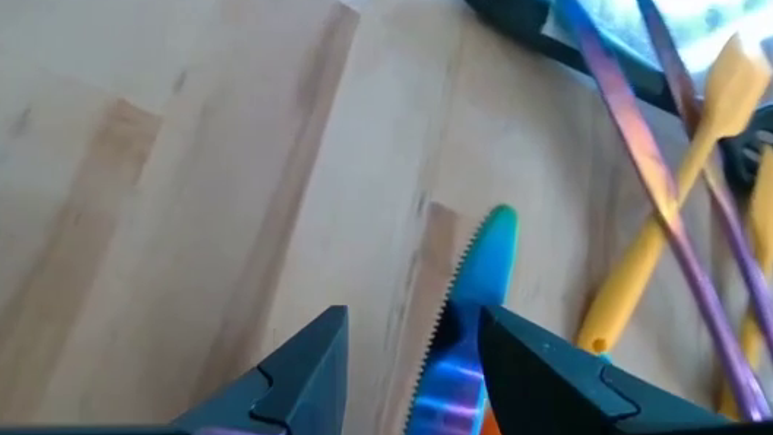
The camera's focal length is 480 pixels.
By how much should the gripper move forward to bring its tips level with the yellow spatula at (741, 72)? Use cm. Roughly is fine. Answer: 16
With respect to the gripper, is the yellow spatula at (741, 72) located on the left or on the right? Answer: right
